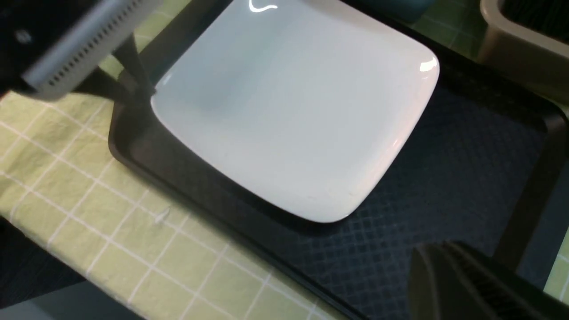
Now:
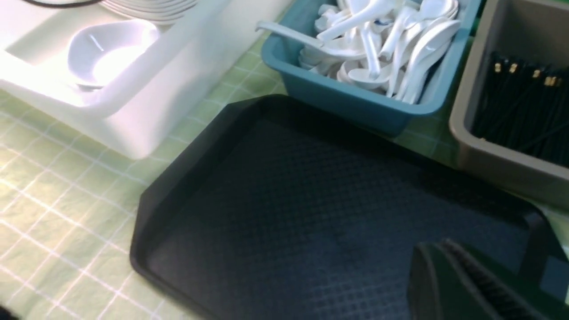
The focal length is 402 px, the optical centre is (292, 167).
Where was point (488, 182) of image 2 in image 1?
[510, 79]
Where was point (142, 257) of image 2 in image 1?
[124, 144]
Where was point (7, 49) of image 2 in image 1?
out of view
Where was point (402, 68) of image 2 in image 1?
out of view
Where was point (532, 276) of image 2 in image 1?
[546, 181]
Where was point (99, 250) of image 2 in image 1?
[74, 135]
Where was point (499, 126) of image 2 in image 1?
[530, 17]
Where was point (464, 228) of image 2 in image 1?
[478, 128]
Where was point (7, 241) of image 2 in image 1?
out of view
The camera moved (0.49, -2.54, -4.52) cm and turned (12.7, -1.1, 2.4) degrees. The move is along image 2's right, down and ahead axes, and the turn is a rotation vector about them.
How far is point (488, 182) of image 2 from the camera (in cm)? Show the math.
In image 1: (510, 79)
Lens distortion: small
Without the rotation = (510, 79) rotated by (-12.7, 1.1, -2.4) degrees = (512, 160)
Shift in x = 512 - 488 = 24 px
Pixels from centre = 512 - 292 = 220 px
Depth = (focal length * move right - pixels from centre * move ahead) / shift = (402 * 0.49 - 220 * (-4.52)) / 24 = (196.98 - (-994.4)) / 24 = 1191.38 / 24 = 49.6 cm
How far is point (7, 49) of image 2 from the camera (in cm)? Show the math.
In image 1: out of view, so can't triangulate
Depth: about 62.5 cm
